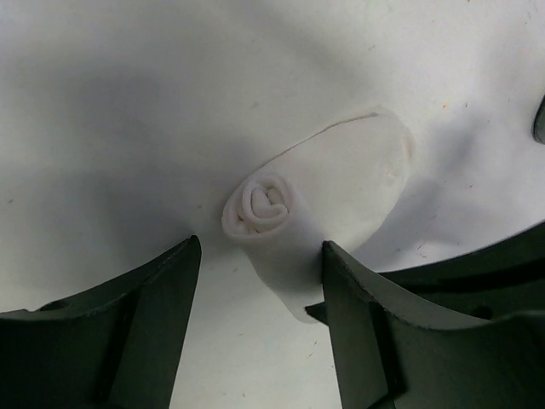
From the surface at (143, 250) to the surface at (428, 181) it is 187 mm.
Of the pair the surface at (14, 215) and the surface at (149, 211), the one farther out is the surface at (149, 211).
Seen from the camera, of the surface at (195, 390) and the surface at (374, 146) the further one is the surface at (195, 390).
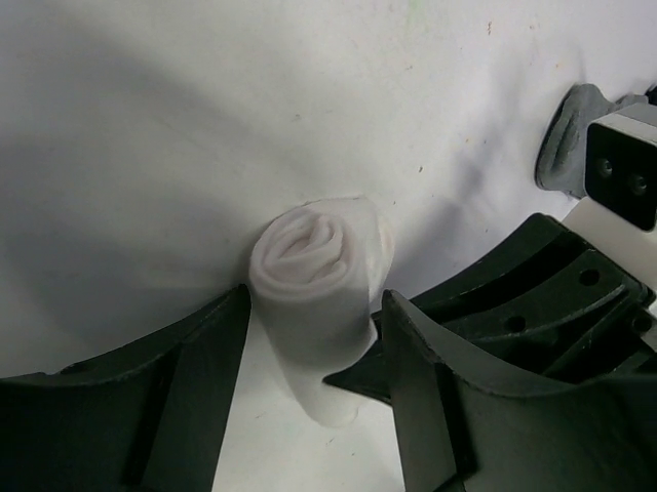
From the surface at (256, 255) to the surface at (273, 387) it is 79 mm.
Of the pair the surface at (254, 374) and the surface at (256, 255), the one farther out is the surface at (254, 374).
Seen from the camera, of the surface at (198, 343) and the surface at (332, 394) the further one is the surface at (332, 394).
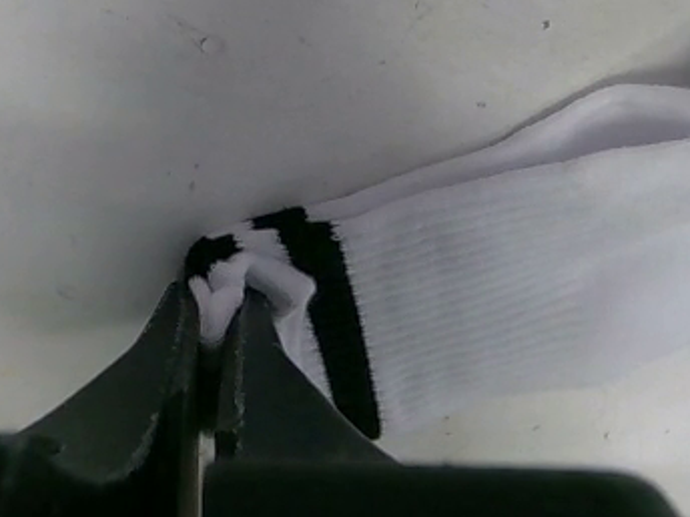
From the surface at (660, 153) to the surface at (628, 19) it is 27 mm.
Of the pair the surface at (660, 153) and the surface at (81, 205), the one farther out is the surface at (660, 153).
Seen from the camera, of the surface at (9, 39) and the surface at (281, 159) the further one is the surface at (281, 159).
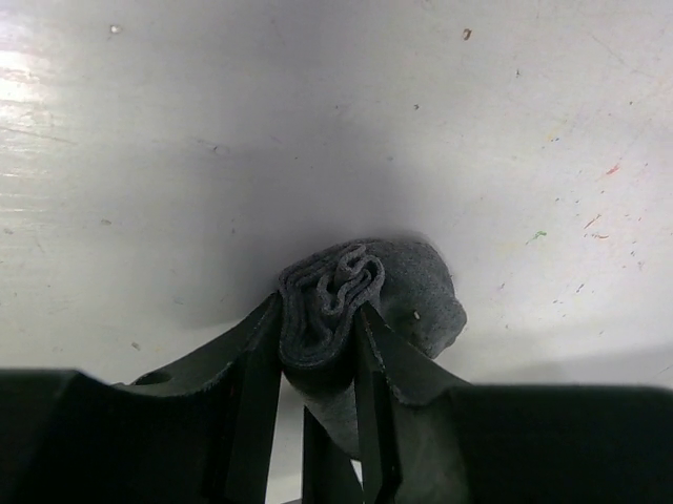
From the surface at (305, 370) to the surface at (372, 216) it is 56 mm.
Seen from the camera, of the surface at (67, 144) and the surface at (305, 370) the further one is the surface at (305, 370).
